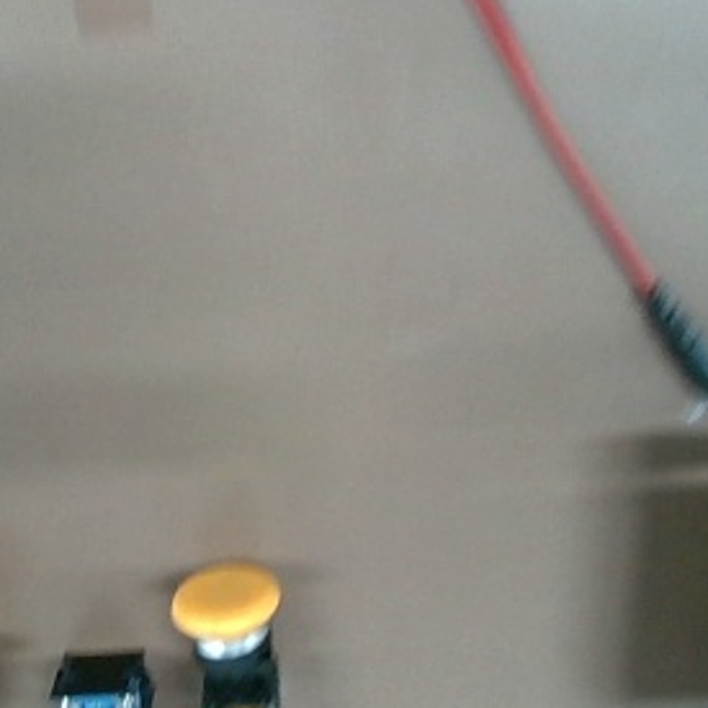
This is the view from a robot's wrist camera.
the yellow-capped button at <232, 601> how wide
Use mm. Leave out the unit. 38
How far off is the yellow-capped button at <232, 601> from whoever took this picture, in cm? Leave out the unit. 35
